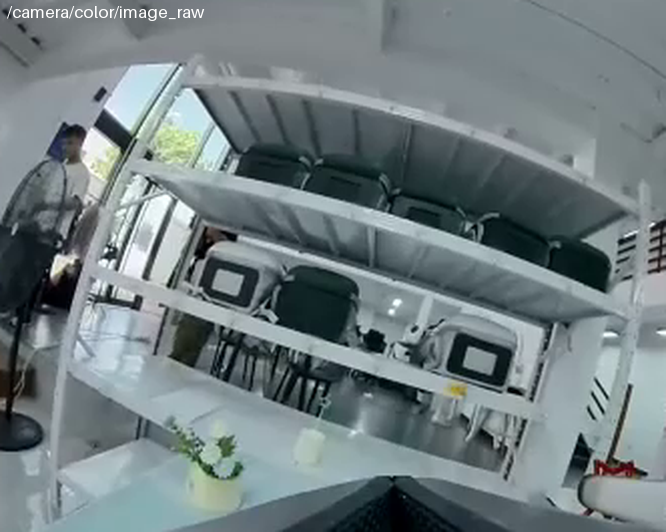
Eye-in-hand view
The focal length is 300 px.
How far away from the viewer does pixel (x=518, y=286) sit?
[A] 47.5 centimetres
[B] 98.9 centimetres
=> B
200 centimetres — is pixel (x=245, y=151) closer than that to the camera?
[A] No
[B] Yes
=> B
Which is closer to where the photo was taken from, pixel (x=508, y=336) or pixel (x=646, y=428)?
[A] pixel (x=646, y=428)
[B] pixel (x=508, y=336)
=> B
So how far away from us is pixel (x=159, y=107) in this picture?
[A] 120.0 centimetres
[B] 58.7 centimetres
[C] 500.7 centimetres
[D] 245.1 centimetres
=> A
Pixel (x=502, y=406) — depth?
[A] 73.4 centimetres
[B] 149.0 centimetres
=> A
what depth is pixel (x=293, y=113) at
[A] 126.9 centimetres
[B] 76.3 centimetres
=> A
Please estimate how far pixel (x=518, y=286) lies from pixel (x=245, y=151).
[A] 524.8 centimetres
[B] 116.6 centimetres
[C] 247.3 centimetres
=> B
